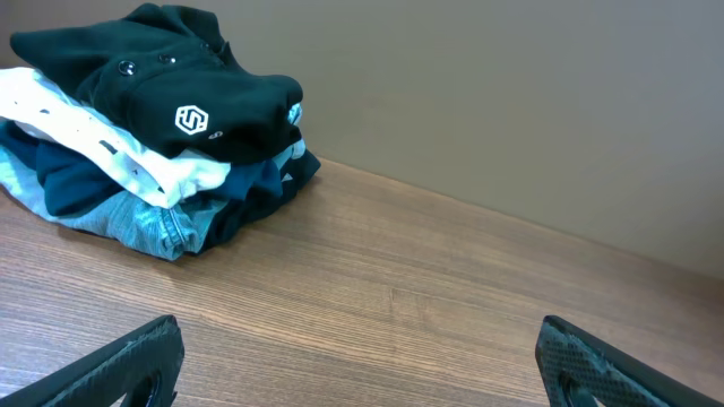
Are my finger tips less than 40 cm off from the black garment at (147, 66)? yes
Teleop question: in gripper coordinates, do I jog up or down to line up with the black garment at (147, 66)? up
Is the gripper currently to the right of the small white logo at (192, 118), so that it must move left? yes
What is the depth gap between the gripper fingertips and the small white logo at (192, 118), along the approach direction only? 0.200 m
